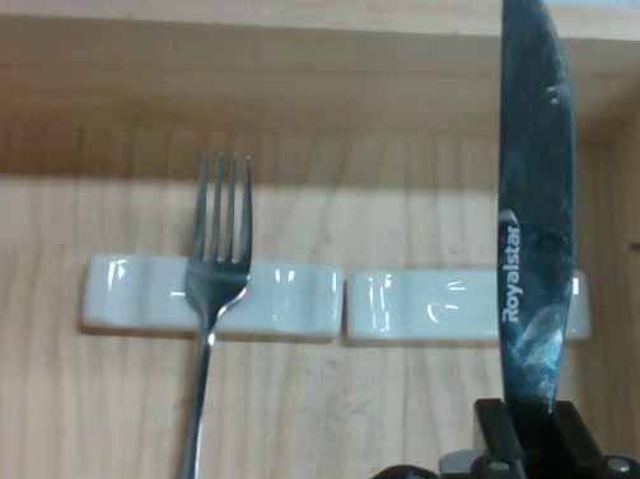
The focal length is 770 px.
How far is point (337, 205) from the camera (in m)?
0.38
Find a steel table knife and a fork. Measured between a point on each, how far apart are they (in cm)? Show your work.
Steel table knife: pixel (536, 229), depth ~ 17.1 cm
Fork: pixel (205, 370), depth ~ 34.3 cm
Offset across the image ~ 12.5 cm
Depth offset = 34.3 - 17.1 = 17.2 cm
Total distance = sqrt(offset across the image**2 + depth offset**2) = sqrt(12.5**2 + 17.2**2) = 21.3 cm
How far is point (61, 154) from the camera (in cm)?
37.4
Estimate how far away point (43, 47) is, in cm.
31.2
